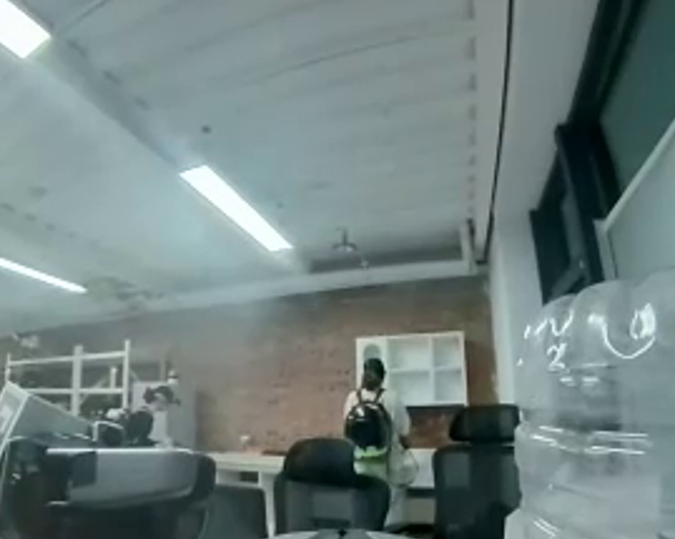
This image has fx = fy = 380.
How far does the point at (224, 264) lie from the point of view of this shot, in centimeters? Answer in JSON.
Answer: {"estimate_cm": 403.0}
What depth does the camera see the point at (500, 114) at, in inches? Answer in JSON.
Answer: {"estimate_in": 72.1}
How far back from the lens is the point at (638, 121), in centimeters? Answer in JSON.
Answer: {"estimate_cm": 121.5}
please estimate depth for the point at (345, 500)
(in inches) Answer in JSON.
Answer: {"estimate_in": 46.1}
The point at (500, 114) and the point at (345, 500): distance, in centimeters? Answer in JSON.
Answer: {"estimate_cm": 191.8}
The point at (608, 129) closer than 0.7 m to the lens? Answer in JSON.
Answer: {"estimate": false}
